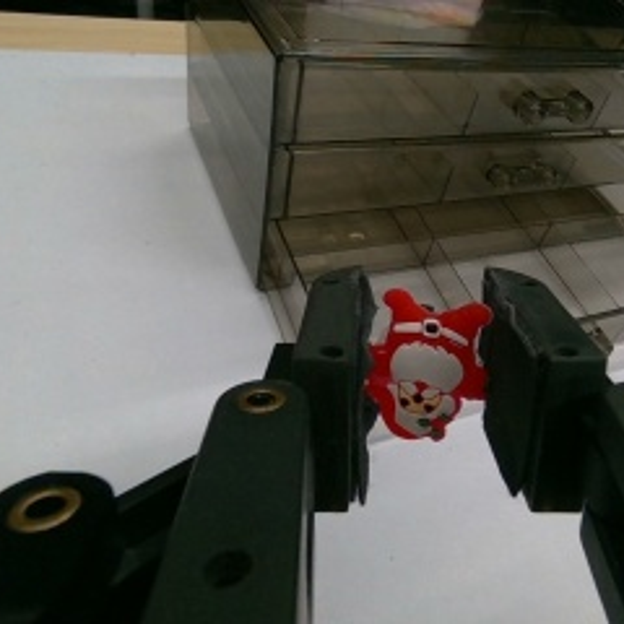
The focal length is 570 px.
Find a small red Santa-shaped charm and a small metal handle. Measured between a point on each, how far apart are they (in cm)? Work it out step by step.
Small red Santa-shaped charm: at (427, 370), depth: about 9.9 cm
Small metal handle: at (570, 107), depth: about 23.5 cm
Offset across the image: about 11.9 cm
Depth offset = 23.5 - 9.9 = 13.6 cm
Total distance = sqrt(offset across the image^2 + depth offset^2) = sqrt(11.9^2 + 13.6^2) = 18.1 cm
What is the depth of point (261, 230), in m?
0.22
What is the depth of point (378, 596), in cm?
17.1
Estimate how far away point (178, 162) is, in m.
0.29
